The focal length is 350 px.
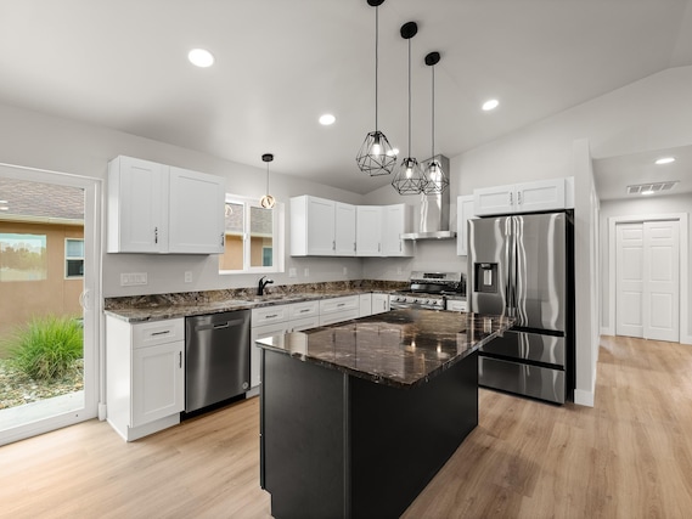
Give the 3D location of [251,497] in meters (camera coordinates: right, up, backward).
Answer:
(-0.54, -1.36, -2.04)

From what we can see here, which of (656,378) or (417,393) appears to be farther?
(656,378)

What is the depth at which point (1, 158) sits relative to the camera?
2621 millimetres

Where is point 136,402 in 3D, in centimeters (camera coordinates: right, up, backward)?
(-153, -106, -266)

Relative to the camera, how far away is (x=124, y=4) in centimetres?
200

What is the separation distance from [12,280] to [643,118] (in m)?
5.75

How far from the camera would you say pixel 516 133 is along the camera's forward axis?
4.36m

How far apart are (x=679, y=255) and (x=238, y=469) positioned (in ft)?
22.1

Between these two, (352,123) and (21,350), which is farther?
(352,123)

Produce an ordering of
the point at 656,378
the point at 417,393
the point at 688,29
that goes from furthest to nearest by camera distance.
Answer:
the point at 656,378 → the point at 688,29 → the point at 417,393

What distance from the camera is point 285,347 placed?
5.67 feet

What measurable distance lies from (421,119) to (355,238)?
6.43ft

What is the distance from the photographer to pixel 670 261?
5347mm

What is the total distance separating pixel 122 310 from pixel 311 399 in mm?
2170

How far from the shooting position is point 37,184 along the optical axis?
282 cm

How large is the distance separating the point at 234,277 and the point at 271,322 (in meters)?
0.83

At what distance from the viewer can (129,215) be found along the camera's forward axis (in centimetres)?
294

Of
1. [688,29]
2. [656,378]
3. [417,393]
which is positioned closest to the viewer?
[417,393]

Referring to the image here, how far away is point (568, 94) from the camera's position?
3600 mm

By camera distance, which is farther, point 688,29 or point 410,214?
point 410,214

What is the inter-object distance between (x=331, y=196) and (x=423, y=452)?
12.8 ft

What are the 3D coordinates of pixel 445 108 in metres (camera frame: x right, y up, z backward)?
(1.06, 1.59, -3.67)

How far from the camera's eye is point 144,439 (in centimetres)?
272
